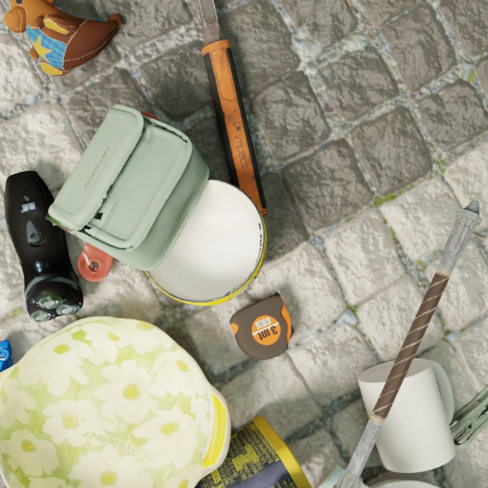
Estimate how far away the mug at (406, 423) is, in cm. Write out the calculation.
Edges: (416, 357), (416, 472)
Actual size parallel to the image plane ≈ 11.7 cm
Size in pixels = 472 − 357 = 115 px
Focal length ≈ 620 px
Distance from the camera = focal length × actual size ÷ size in pixels = 620 × 11.7 ÷ 115 = 63.1 cm
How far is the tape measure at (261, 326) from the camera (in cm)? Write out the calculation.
Edges: (235, 340), (290, 316)
Actual size parallel to the image plane ≈ 6.0 cm
Size in pixels = √((290 − 235)² + (340 − 316)²) = 60 px
Distance from the camera = focal length × actual size ÷ size in pixels = 620 × 6.0 ÷ 60 = 62.0 cm
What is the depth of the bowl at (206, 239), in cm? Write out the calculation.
Edges: (249, 197), (176, 300)
Actual size parallel to the image plane ≈ 12.0 cm
Size in pixels = √((249 − 176)² + (300 − 197)²) = 126 px
Distance from the camera = focal length × actual size ÷ size in pixels = 620 × 12.0 ÷ 126 = 59.0 cm
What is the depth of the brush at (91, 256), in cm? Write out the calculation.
Edges: (157, 118), (86, 279)
Actual size parallel to the image plane ≈ 17.2 cm
Size in pixels = √((157 − 86)² + (279 − 118)²) = 176 px
Distance from the camera = focal length × actual size ÷ size in pixels = 620 × 17.2 ÷ 176 = 60.6 cm
